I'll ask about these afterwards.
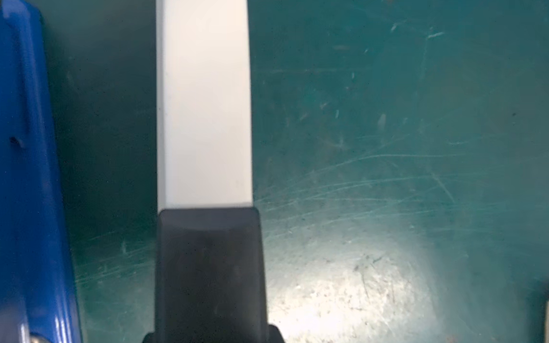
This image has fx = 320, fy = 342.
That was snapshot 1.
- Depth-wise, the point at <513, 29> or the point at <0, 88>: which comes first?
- The point at <0, 88>
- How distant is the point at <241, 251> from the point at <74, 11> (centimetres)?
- 11 cm
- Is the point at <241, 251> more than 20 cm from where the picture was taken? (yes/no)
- No
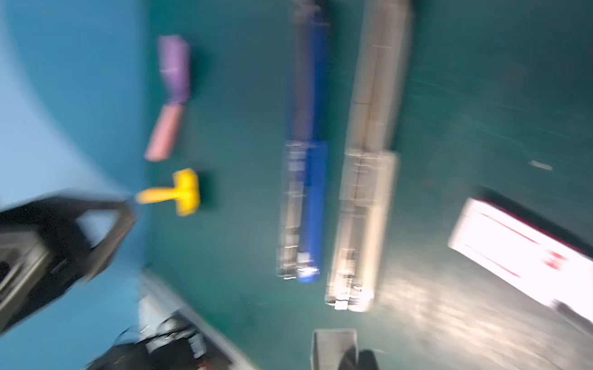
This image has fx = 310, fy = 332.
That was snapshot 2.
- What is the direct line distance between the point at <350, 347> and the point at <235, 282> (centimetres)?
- 42 cm
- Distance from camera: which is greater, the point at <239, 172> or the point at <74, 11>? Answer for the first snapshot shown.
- The point at <74, 11>
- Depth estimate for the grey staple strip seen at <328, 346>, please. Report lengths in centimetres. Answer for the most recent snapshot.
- 9 cm
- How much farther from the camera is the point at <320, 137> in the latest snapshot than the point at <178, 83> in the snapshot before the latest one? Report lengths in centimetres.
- 24 cm
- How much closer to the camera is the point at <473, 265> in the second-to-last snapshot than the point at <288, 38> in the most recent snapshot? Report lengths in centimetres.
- 20 cm
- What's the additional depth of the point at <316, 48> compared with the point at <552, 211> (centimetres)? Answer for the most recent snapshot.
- 13 cm
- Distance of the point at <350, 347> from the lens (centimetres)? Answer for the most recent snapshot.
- 9 cm
